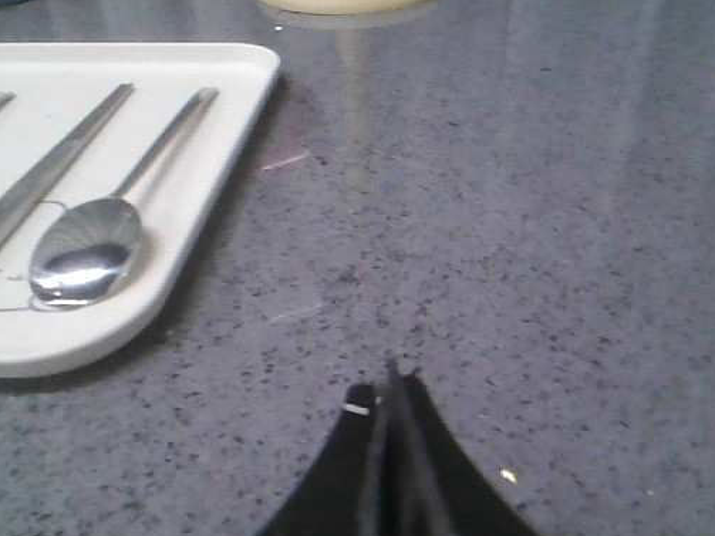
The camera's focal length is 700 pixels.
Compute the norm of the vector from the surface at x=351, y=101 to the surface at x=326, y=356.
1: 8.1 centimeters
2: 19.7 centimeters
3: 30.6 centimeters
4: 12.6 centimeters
2: 19.7 centimeters
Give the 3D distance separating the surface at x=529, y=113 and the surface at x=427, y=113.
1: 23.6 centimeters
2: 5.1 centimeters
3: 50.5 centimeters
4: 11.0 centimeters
2: 5.1 centimeters
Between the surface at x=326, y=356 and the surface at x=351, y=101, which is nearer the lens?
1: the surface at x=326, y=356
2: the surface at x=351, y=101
1: the surface at x=326, y=356
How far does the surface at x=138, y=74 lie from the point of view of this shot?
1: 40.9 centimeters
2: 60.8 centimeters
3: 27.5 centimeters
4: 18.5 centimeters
1: 40.9 centimeters
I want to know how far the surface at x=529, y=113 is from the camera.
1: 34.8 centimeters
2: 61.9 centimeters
1: 34.8 centimeters
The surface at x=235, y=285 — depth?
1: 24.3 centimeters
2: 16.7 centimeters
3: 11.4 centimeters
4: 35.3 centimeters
1: 24.3 centimeters
